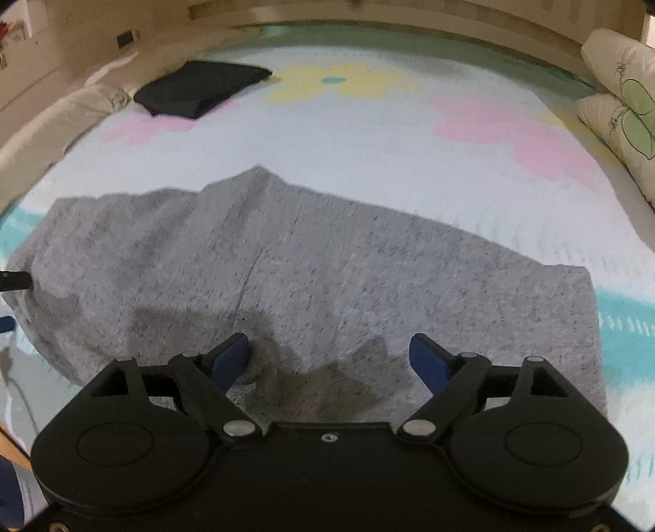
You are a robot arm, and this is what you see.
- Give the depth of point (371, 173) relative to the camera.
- 30.5 cm
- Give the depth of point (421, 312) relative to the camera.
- 20.7 cm
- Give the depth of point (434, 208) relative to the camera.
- 27.3 cm
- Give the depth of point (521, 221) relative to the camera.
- 26.2 cm
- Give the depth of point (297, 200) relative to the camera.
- 28.0 cm
